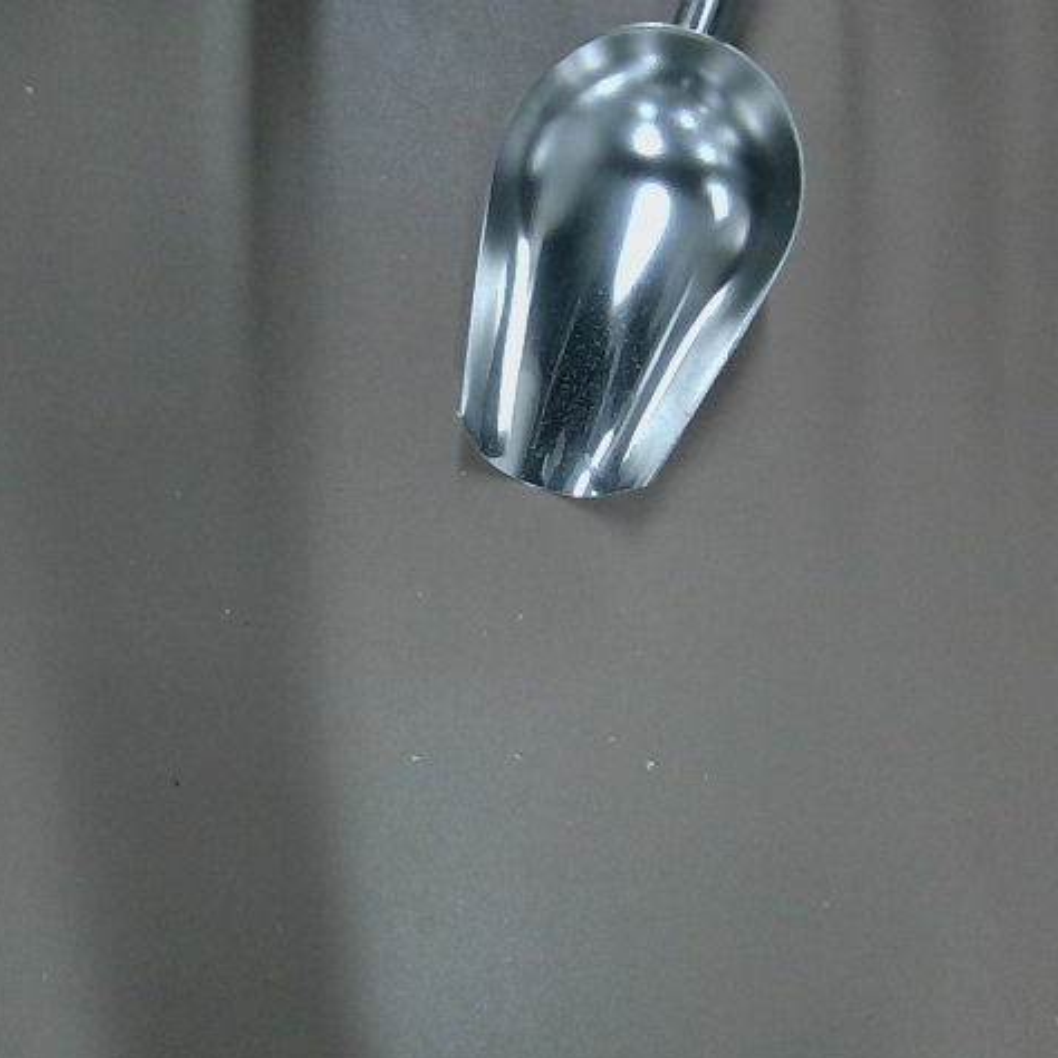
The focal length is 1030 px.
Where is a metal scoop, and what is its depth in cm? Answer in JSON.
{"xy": [648, 184], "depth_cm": 33.0}
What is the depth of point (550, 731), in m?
0.362
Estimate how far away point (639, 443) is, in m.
0.342
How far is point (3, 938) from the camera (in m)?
0.356
